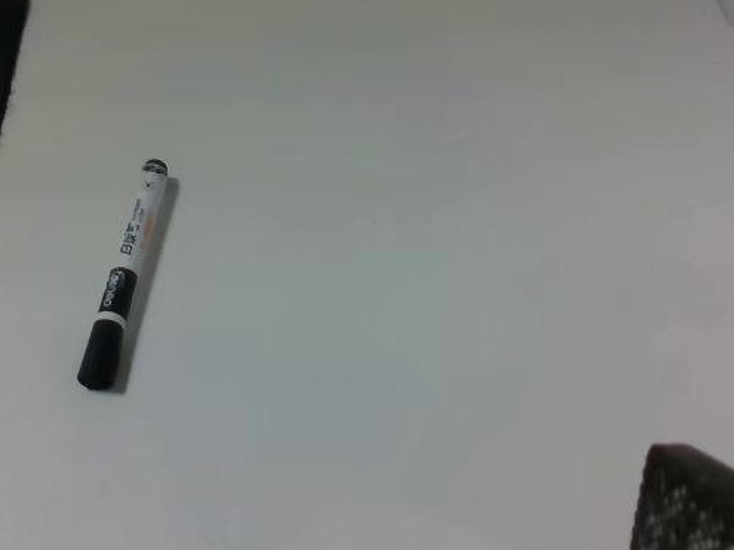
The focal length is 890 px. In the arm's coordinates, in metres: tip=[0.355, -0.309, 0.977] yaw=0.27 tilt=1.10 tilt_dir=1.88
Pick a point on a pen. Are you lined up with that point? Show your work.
Pen: pixel (103, 353)
Going straight down, the gripper lands: below the picture
Error right in the picture ~ -0.093 m
Error up in the picture ~ 0.195 m
Picture right, in the arm's axes = (cos(yaw), sin(yaw)) = (cos(0.27), sin(0.27)) = (0.964, 0.267)
Picture up, in the arm's axes = (-sin(yaw), cos(yaw)) = (-0.267, 0.964)
Move = error right * picture right + error up * picture up = -0.093 * (0.964, 0.267) + 0.195 * (-0.267, 0.964) = (-0.142, 0.163) m
Goal = tip + move = (0.355, -0.309) + (-0.142, 0.163) = (0.213, -0.146) m
Length of the move = sqrt((-0.142)**2 + 0.163**2) = 0.216 m
Lined up (within 0.02 m)? 0.216 >= 0.02, so no
